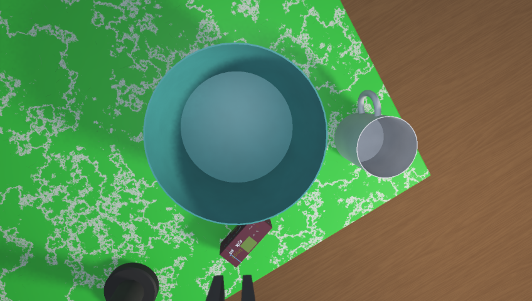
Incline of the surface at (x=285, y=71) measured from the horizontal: 79 deg
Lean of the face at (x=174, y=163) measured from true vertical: 13 deg
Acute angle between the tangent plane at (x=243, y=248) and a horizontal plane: 0 deg
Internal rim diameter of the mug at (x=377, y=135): 9 centimeters
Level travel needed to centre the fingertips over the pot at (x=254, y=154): 1 centimeter
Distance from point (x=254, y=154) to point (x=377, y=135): 22 centimeters
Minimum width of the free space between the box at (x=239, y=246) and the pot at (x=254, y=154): 3 centimeters
